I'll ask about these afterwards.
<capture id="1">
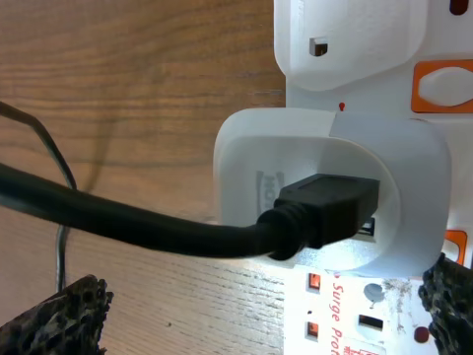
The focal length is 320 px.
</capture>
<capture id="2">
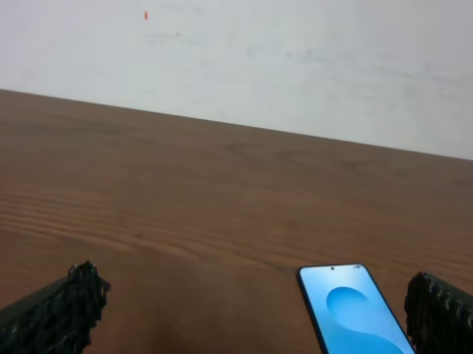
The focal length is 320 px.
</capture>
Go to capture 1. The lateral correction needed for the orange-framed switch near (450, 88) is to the right.
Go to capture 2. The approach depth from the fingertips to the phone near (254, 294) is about 0.14 metres.
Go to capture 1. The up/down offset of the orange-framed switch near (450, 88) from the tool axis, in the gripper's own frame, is 0.06 metres up.
